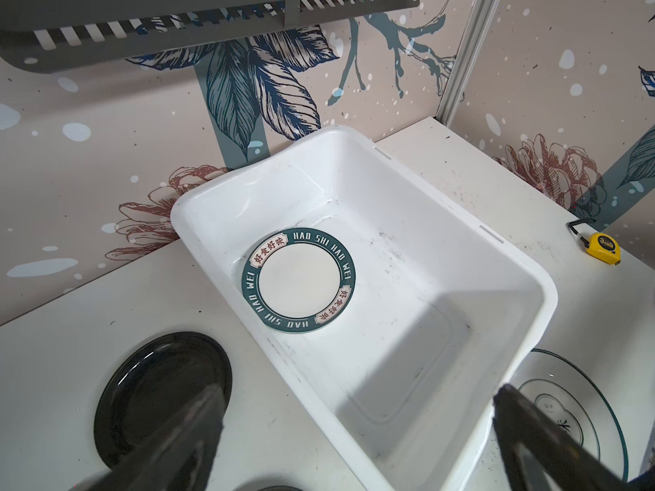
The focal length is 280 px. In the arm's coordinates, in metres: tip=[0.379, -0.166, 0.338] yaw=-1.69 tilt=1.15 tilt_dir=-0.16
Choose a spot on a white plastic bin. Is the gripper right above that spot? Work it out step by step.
White plastic bin: pixel (396, 377)
Spot straight below the gripper: (334, 447)
Gap right in the image ≈ 0.092 m
Gap up in the image ≈ 0.088 m
Image right, in the arm's axes = (cos(yaw), sin(yaw)) = (cos(-1.69), sin(-1.69)) = (-0.119, -0.993)
Image up, in the arm's axes = (-sin(yaw), cos(yaw)) = (0.993, -0.119)
Move = gap right × image right + gap up × image up = 0.092 × (-0.119, -0.993) + 0.088 × (0.993, -0.119) = (0.076, -0.102) m
Goal = tip + move = (0.379, -0.166) + (0.076, -0.102) = (0.455, -0.268) m
Length of the move = √(0.076² + (-0.102)²) = 0.127 m
Lined up (within 0.02 m)? 0.127 ≥ 0.02, so no
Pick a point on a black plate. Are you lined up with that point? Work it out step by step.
Black plate: pixel (180, 362)
Spot straight below the gripper: (334, 447)
Gap right in the image ≈ -0.207 m
Gap up in the image ≈ 0.099 m
Image right, in the arm's axes = (cos(yaw), sin(yaw)) = (cos(-1.69), sin(-1.69)) = (-0.119, -0.993)
Image up, in the arm's axes = (-sin(yaw), cos(yaw)) = (0.993, -0.119)
Move = gap right × image right + gap up × image up = -0.207 × (-0.119, -0.993) + 0.099 × (0.993, -0.119) = (0.123, 0.194) m
Goal = tip + move = (0.379, -0.166) + (0.123, 0.194) = (0.502, 0.028) m
Length of the move = √(0.123² + 0.194²) = 0.230 m
Lined up (within 0.02 m)? 0.230 ≥ 0.02, so no
